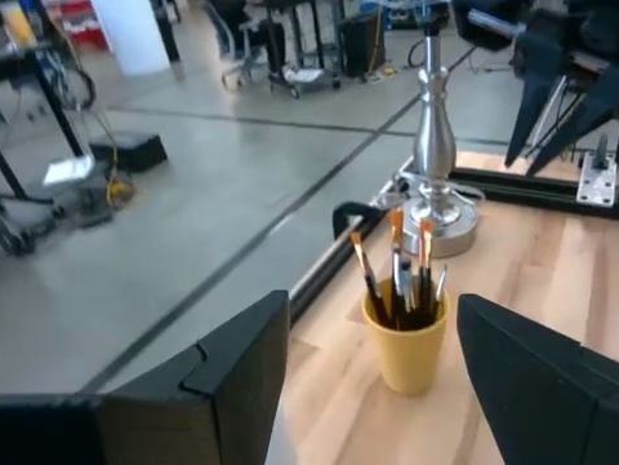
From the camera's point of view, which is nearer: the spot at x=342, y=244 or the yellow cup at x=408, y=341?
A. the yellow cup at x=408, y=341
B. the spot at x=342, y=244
A
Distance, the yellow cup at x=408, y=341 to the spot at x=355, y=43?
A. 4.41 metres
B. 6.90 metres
A
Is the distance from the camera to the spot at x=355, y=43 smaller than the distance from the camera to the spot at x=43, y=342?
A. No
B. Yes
A
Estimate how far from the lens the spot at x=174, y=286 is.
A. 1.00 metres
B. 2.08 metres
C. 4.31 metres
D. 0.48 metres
B
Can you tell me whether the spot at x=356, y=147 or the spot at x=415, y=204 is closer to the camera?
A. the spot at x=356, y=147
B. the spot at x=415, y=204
B
